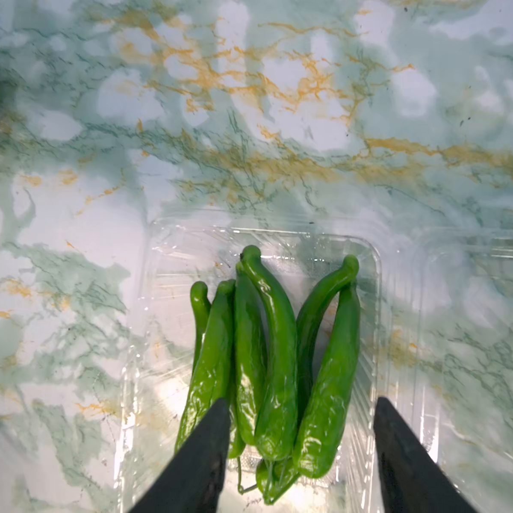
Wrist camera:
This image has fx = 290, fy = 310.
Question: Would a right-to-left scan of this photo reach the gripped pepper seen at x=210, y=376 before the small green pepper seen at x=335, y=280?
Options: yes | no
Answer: no

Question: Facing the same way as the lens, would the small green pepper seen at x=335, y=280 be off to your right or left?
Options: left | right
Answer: right

